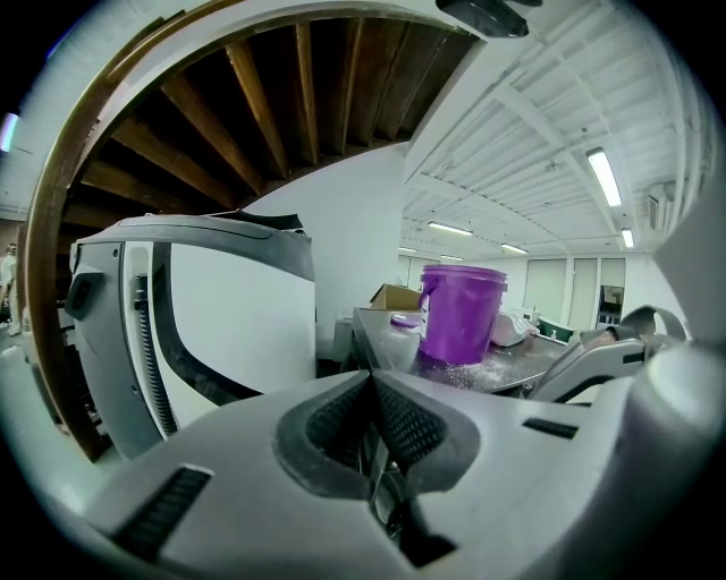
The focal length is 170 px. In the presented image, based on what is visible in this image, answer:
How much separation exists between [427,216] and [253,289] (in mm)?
4170

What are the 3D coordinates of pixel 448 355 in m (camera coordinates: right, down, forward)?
(0.138, 0.116, 0.265)

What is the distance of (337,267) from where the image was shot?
5.223 feet

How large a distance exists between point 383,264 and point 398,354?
1500mm

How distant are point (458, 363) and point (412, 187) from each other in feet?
8.839

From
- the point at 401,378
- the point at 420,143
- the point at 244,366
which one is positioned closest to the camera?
the point at 401,378

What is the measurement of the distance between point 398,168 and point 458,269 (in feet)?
5.991

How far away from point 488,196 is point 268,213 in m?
3.253

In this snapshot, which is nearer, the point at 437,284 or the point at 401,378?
the point at 401,378

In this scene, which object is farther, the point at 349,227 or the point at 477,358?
the point at 349,227

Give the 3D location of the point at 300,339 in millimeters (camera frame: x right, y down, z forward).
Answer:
(-141, 109, 335)

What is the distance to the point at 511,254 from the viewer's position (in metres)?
4.285

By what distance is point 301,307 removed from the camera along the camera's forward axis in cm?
33.6

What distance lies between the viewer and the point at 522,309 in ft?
13.579

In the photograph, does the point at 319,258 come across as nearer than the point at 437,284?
No

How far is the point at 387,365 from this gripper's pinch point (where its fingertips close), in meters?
0.149

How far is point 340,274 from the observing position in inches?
63.48

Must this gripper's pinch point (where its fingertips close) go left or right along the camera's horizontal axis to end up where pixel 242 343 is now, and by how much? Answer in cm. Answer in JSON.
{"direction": "left", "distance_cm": 22.2}

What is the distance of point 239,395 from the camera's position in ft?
0.765

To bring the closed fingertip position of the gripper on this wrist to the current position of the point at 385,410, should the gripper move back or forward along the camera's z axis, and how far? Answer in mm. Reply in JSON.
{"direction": "back", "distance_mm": 23}

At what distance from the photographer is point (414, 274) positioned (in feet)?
17.539

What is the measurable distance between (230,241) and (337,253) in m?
1.352

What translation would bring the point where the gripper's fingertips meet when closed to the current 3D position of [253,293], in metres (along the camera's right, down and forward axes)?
(-0.199, -0.042, 0.146)

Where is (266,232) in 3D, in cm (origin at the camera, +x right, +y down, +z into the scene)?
(-19.6, -10.6, 29.4)

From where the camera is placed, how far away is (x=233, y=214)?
320 mm

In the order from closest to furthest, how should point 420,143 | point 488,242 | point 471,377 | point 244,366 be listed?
point 471,377 → point 244,366 → point 420,143 → point 488,242

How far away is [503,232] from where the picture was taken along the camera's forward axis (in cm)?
358.3
